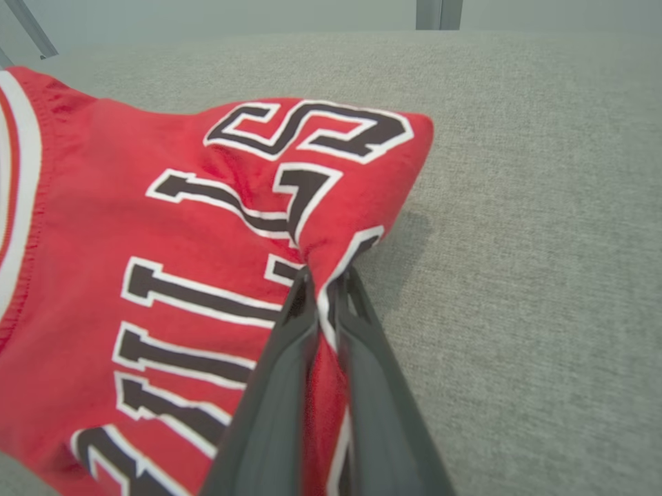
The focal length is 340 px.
Estimate the camera's range to the spot at (485, 397). Measure in millimetres. A rough figure will do.
=> about 108 millimeters
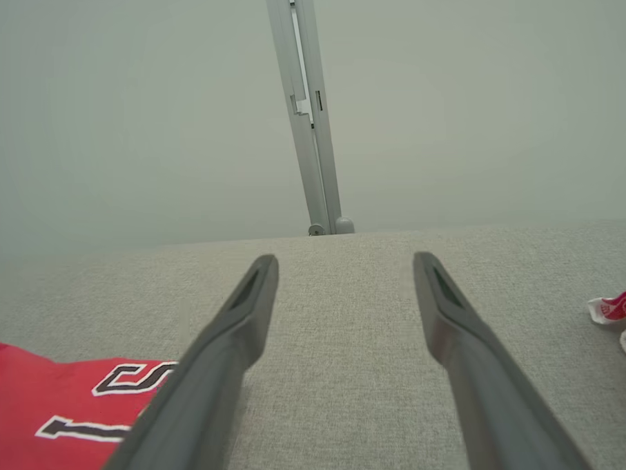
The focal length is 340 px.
Estimate the camera's range to the spot at (105, 245). Measure in millimetres. A rough figure will do.
=> about 897 millimeters
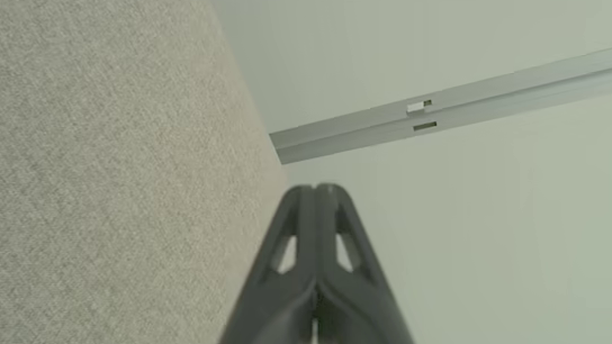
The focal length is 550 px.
Estimate the camera's range to the spot at (510, 196). Measure in millimetres. A rough figure will do.
=> about 869 millimeters
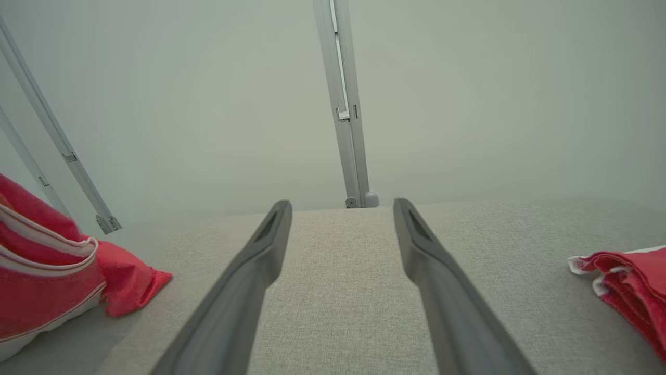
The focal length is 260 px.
Estimate the camera's range to the spot at (578, 302). Measure in millimetres. A rough figure will do.
=> about 234 millimeters
